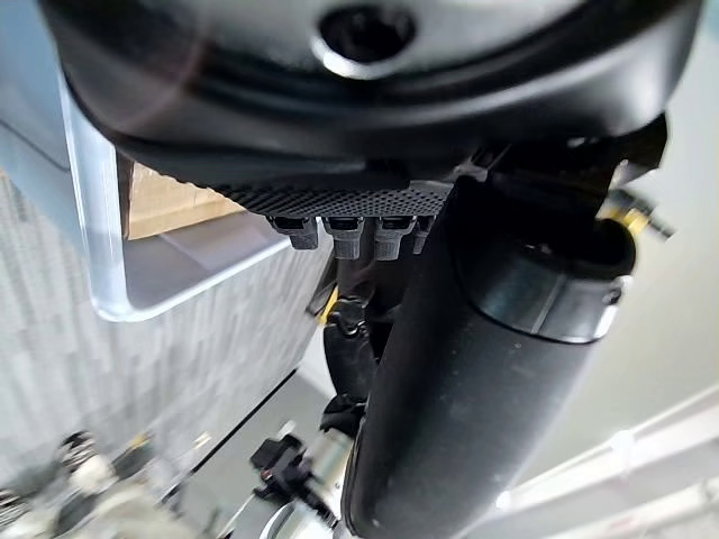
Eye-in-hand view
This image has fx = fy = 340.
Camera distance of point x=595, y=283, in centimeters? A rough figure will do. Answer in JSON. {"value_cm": 5}
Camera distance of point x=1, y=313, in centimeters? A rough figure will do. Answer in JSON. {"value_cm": 72}
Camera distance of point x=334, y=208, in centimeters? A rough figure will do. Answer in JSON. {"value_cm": 8}
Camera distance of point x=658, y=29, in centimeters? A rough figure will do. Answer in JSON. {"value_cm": 4}
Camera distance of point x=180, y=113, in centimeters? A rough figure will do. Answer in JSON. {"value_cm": 4}
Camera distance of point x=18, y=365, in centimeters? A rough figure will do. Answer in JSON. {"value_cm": 82}
